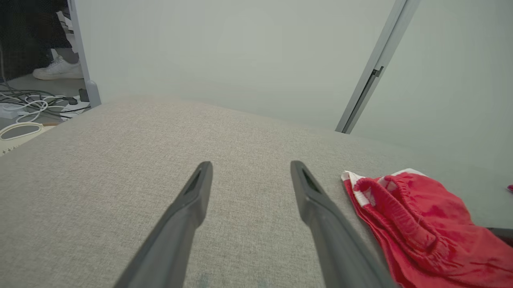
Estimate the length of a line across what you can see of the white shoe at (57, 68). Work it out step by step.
Real span ~ 13.8 cm
Edge pixels: (57, 57), (58, 79)
Span in pixels = sqrt((58 - 57)**2 + (79 - 57)**2) = 22 px
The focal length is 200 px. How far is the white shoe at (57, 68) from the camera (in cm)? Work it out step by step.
Distance from the camera = focal length * real span / span in pixels = 200 * 13.8 / 22 = 125.5 cm
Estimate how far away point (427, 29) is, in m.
0.56
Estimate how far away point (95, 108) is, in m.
0.37
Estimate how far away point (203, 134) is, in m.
0.32
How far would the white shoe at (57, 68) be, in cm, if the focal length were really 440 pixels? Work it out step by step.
Distance from the camera = focal length * real span / span in pixels = 440 * 13.8 / 22 = 276.0 cm
